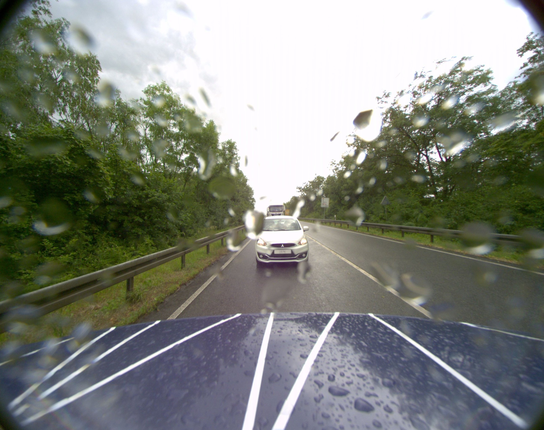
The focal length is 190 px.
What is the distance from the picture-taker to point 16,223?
509 centimetres

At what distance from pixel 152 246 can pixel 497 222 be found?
15472 millimetres

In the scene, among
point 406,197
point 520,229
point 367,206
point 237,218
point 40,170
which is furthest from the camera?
point 237,218

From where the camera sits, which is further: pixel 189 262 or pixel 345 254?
pixel 345 254

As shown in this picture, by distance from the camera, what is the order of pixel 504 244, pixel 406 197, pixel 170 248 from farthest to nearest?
pixel 406 197 > pixel 170 248 > pixel 504 244

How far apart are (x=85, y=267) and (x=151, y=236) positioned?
3367 millimetres

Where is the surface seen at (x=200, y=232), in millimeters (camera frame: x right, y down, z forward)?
(-4958, 1068, 13143)

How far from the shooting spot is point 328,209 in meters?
35.0

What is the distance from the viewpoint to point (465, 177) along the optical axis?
12016mm

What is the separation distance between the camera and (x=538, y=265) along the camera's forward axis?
5.57 metres

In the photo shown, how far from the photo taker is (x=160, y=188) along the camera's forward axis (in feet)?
34.3

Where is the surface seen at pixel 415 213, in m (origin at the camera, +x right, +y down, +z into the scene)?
(9.76, -0.24, 13.08)

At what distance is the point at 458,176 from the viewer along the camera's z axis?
14.4m

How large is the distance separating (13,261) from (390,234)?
17.1 m

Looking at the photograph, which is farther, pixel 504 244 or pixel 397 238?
pixel 397 238

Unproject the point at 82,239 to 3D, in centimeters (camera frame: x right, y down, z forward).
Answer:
(-596, 70, 596)

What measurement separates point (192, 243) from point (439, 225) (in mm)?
14266

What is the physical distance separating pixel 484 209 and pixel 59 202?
17.8 m

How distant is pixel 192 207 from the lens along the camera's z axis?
13.6 meters

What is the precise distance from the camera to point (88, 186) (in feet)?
20.4

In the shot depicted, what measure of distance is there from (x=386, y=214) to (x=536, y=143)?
29.7 feet

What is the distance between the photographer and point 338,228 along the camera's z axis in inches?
762
